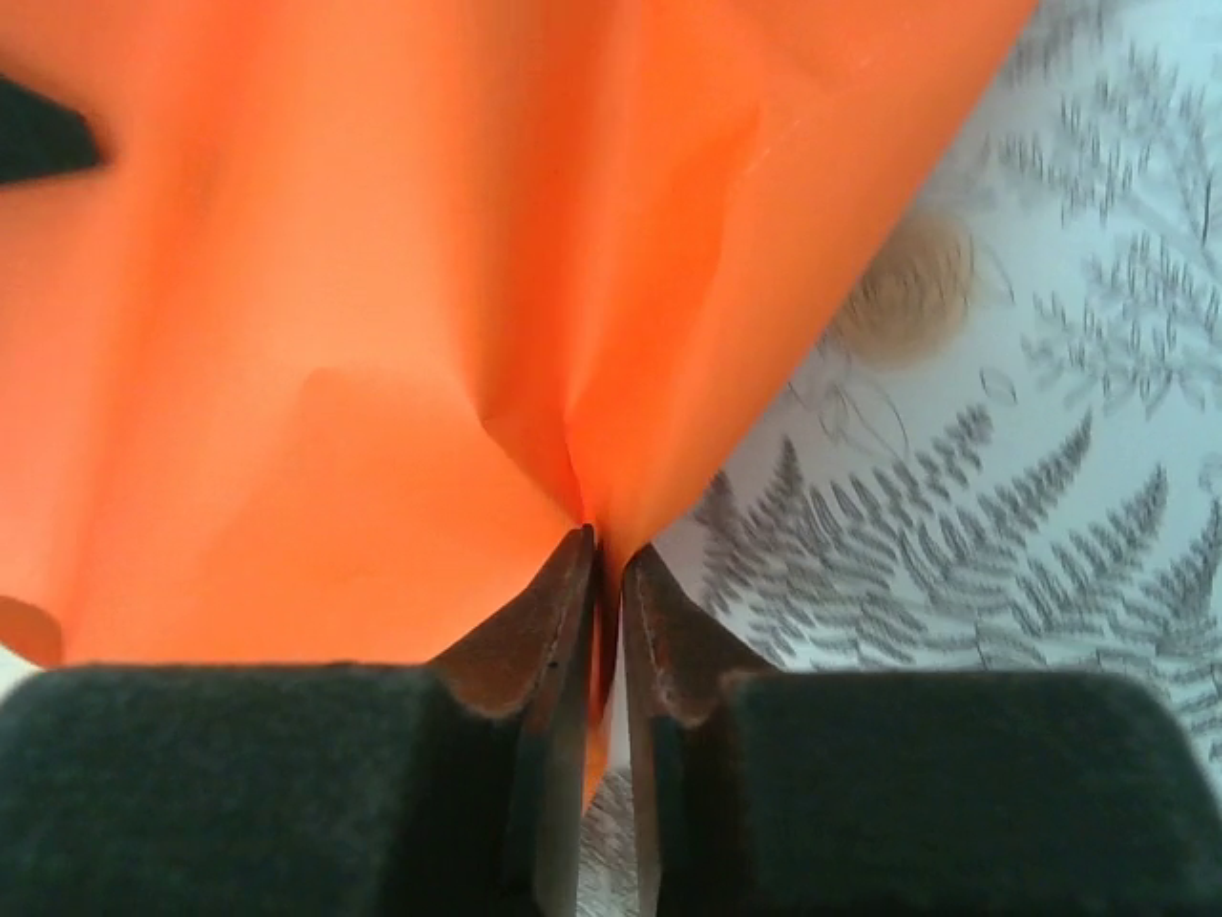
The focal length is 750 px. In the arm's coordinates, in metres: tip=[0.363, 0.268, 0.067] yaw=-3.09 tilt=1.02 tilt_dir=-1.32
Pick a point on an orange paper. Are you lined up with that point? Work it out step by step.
Orange paper: at (426, 285)
Going straight down, the gripper lands at: (606, 552)
Error right in the picture ≈ -0.051 m
Error up in the picture ≈ 0.065 m
Picture right, in the arm's axes = (cos(yaw), sin(yaw)) = (cos(-3.09), sin(-3.09)) = (-0.999, -0.052)
Picture up, in the arm's axes = (-sin(yaw), cos(yaw)) = (0.052, -0.999)
Move = error right × picture right + error up × picture up = -0.051 × (-0.999, -0.052) + 0.065 × (0.052, -0.999) = (0.054, -0.062) m
Goal = tip + move = (0.363, 0.268) + (0.054, -0.062) = (0.417, 0.206) m
Length of the move = √(0.054² + (-0.062)²) = 0.082 m
Lined up (within 0.02 m)? 0.082 ≥ 0.02, so no
